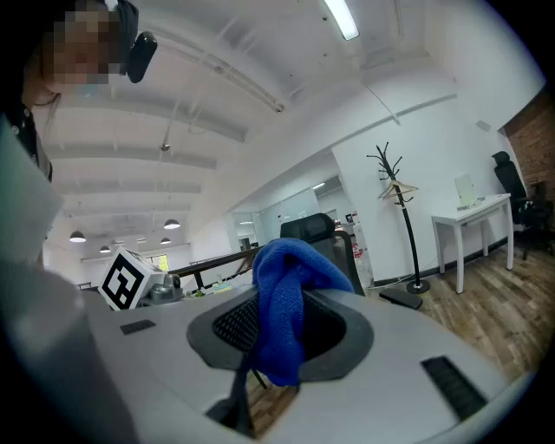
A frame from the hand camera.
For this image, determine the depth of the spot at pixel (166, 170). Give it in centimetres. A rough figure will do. Around 289 cm.
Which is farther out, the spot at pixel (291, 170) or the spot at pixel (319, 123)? Probably the spot at pixel (291, 170).
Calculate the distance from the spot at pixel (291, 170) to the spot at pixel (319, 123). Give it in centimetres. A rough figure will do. Straight line: 94 cm.
